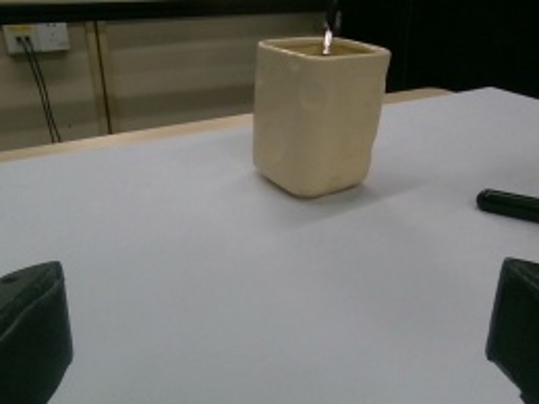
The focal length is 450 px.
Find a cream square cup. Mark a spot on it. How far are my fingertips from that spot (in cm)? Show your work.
Where the fingertips would meet: at (273, 278), depth ≈ 11.4 cm
Cream square cup: at (318, 90), depth ≈ 30.9 cm
Forward = object depth - fingertip depth = 30.9 - 11.4 = 19.5 cm
Right of the fingertips ≈ 4.7 cm
Down from the fingertips ≈ -11.7 cm
Distance = √(forward² + right² + down²) = √(19.5² + 4.7² + (-11.7)²) = 23.2 cm
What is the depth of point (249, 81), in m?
1.735
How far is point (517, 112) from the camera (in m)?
0.575
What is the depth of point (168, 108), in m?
1.612
